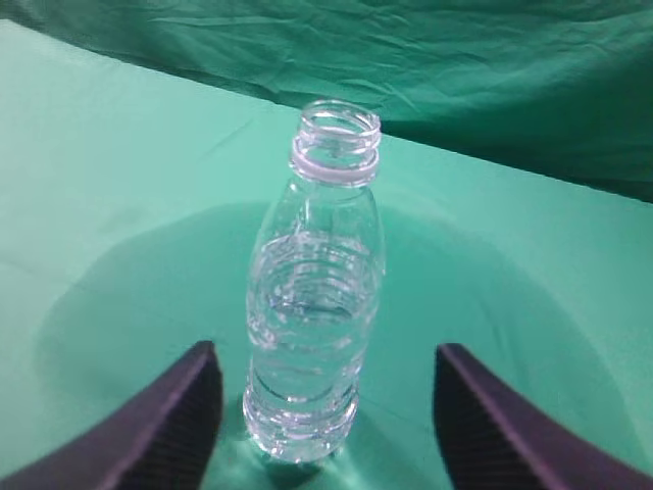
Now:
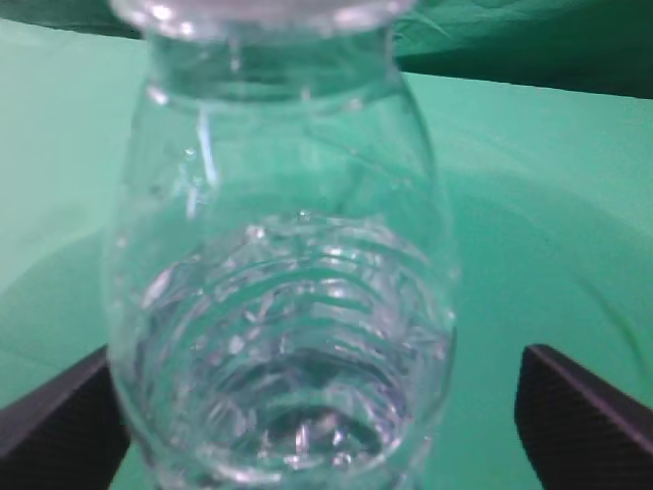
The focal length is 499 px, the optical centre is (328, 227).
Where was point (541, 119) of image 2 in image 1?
[474, 184]
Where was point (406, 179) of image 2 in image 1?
[373, 216]
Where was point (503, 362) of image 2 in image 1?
[419, 338]
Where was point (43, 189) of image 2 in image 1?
[111, 192]
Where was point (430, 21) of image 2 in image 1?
[405, 98]
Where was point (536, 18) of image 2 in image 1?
[481, 108]
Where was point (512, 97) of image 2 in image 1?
[457, 164]
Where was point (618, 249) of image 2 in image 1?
[504, 280]
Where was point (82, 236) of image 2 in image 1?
[144, 230]
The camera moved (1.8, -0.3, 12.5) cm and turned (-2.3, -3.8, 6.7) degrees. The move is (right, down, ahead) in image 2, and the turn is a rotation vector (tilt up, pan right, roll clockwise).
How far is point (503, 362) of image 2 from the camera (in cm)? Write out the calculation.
In image 1: (419, 338)
Lens distortion: small
Without the rotation = (419, 338) rotated by (2.3, 3.8, -6.7) degrees = (464, 305)
Shift in y = 305 − 362 = -57 px
Pixels from centre = 305 − 227 = 78 px
Depth = (focal length × move down − pixels from centre × move ahead) ÷ shift = (499 × (-0.3) − 78 × 12.5) ÷ (-57) = (-149.7 − 975) ÷ (-57) = -1124.7 ÷ (-57) = 19.7 cm
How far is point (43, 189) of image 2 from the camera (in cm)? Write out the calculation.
In image 1: (111, 192)
Lens distortion: small
Without the rotation = (111, 192) rotated by (2.3, 3.8, -6.7) degrees = (145, 196)
Shift in x = 145 − 43 = 102 px
Pixels from centre = 145 − 328 = -183 px
Depth = (focal length × move right − pixels from centre × move ahead) ÷ shift = (499 × 1.8 − (-183) × 12.5) ÷ 102 = (898.2 − (-2287.5)) ÷ 102 = 3185.7 ÷ 102 = 31.2 cm
